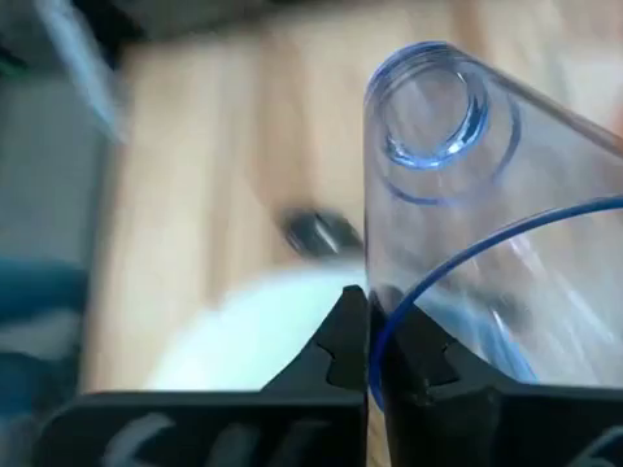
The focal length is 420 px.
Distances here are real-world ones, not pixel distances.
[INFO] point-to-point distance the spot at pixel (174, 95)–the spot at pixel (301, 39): 15.6 cm
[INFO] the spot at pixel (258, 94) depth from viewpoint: 43.8 cm
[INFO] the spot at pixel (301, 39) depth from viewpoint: 44.0 cm
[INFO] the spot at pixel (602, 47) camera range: 33.8 cm
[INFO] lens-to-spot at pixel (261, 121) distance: 42.7 cm
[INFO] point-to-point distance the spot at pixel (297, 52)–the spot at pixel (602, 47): 27.6 cm
